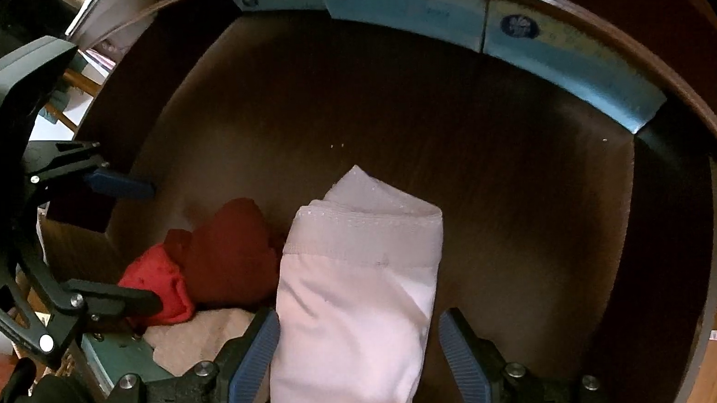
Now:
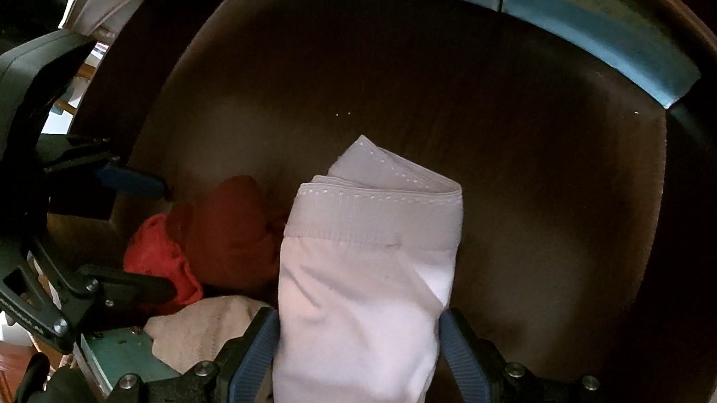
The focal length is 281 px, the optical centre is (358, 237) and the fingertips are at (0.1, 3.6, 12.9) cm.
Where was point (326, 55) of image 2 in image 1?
[323, 90]
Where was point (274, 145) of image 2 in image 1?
[273, 171]
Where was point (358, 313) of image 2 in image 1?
[351, 323]
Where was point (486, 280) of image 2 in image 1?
[465, 295]
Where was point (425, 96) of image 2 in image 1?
[412, 130]
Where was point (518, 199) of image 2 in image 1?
[494, 221]
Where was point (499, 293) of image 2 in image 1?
[478, 307]
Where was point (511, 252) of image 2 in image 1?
[488, 270]
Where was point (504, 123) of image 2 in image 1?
[482, 154]
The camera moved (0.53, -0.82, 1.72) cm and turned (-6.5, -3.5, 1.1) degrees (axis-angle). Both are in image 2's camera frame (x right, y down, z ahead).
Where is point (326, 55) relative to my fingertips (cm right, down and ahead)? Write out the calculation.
Match in image 1: (323, 90)
Lens distortion: too large to triangulate
Depth ~ 18.6 cm
Right of the camera ~ -2.5 cm
Down from the camera ~ -14.3 cm
From the fingertips = (right, down, depth) - fingertips = (-2.5, -14.3, 18.6) - (0.1, 3.6, 12.9) = (-2.6, -17.9, 5.7) cm
Between the fingers? no
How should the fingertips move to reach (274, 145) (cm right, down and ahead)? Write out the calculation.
Match in image 1: (273, 171)
Lens distortion: too large to triangulate
Depth ~ 18.9 cm
Right of the camera ~ -6.0 cm
Down from the camera ~ -6.6 cm
From the fingertips = (right, down, depth) - fingertips = (-6.0, -6.6, 18.9) - (0.1, 3.6, 12.9) = (-6.1, -10.2, 6.0) cm
Between the fingers? no
